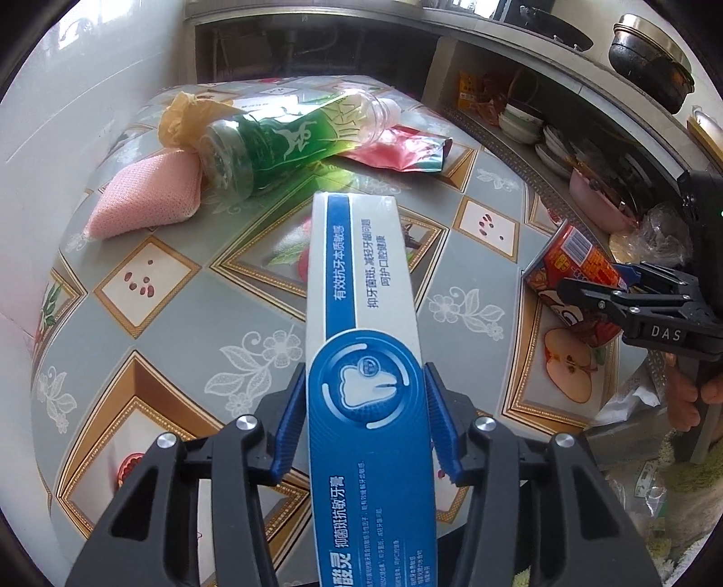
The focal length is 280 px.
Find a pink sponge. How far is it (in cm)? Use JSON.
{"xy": [157, 190], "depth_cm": 15.5}
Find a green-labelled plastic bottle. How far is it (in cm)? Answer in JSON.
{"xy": [247, 151], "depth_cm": 15.6}
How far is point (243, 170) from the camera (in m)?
0.165
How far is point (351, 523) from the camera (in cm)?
7.1
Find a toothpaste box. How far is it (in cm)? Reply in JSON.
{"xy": [370, 445], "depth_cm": 8.6}
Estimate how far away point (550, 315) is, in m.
0.190
